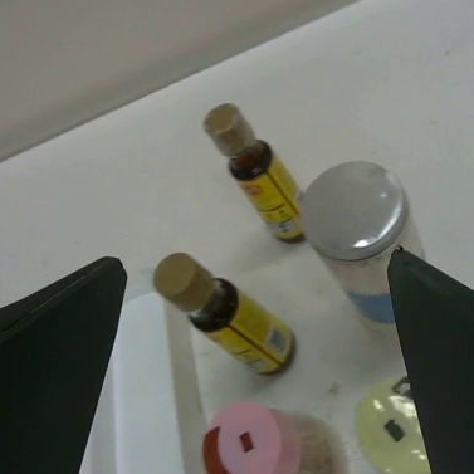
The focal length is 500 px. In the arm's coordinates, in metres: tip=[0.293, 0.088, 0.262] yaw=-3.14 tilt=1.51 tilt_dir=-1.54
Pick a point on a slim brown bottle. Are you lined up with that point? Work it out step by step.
Slim brown bottle: pixel (259, 172)
Where the gripper would land, going straight down: (371, 388)
Offset right in the image ≈ -0.063 m
Offset up in the image ≈ 0.161 m
Image right, in the arm's axes = (cos(yaw), sin(yaw)) = (cos(-3.14), sin(-3.14)) = (-1.000, -0.002)
Image up, in the arm's axes = (-sin(yaw), cos(yaw)) = (0.002, -1.000)
Move = offset right * image right + offset up * image up = -0.063 * (-1.000, -0.002) + 0.161 * (0.002, -1.000) = (0.063, -0.161) m
Target = tip + move = (0.293, 0.088) + (0.063, -0.161) = (0.356, -0.073) m
Length of the move = sqrt(0.063^2 + (-0.161)^2) = 0.173 m
Lined up (within 0.02 m)? 0.173 >= 0.02, so no
